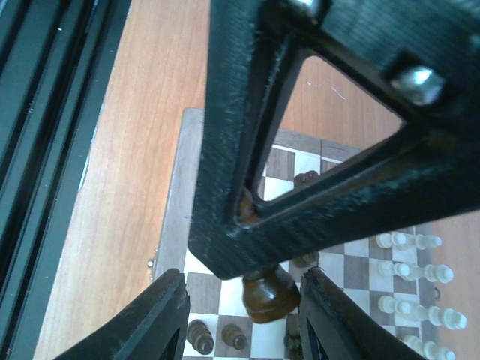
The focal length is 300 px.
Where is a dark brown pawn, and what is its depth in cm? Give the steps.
Pixel: (199, 335)
Edge pixels: (191, 343), (209, 331)
Size in the image = √((209 − 191)² + (343 − 331)²) = 22 px
Real size ≈ 1.4 cm
Distance from the camera = focal length × real size ÷ size in the image = 300 × 1.4 ÷ 22 = 19.1 cm
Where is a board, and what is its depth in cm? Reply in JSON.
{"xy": [349, 264], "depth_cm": 28.2}
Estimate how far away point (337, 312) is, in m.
0.06
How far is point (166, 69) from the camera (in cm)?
30.0
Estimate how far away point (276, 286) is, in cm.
8.2
